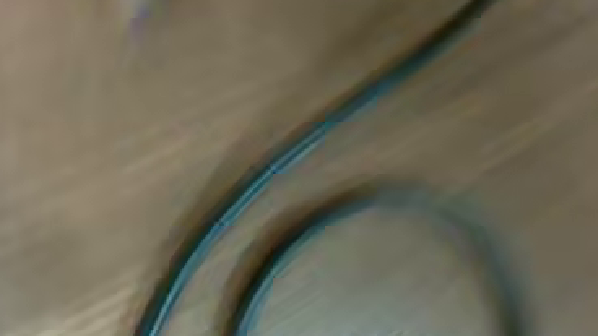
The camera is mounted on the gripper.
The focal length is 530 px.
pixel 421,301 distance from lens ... 6.7 inches
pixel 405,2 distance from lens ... 7.3 inches
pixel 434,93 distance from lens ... 7.3 inches
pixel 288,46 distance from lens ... 6.4 inches
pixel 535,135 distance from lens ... 8.0 inches
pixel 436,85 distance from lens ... 7.3 inches
